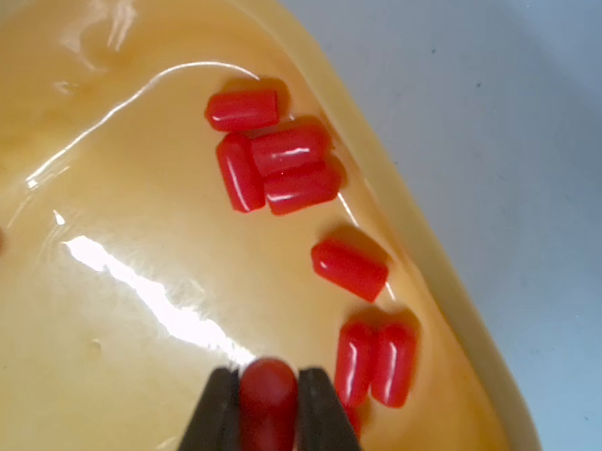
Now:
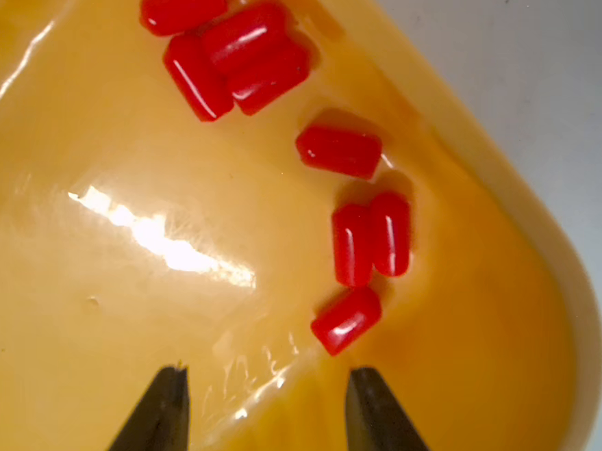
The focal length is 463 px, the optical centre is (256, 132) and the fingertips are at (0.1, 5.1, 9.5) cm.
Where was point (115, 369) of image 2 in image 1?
[98, 419]
